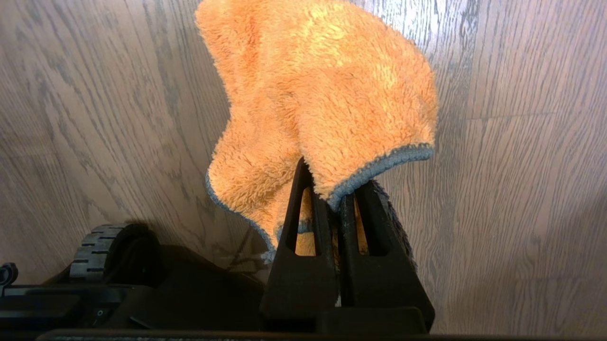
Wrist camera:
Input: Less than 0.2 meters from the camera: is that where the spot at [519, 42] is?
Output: Nope
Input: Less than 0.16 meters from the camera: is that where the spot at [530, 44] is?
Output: Nope
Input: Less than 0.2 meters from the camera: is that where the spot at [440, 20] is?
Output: Nope
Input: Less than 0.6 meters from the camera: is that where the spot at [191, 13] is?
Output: Yep
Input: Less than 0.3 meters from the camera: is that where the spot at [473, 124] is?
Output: Nope
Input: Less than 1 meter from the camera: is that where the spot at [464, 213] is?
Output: Yep
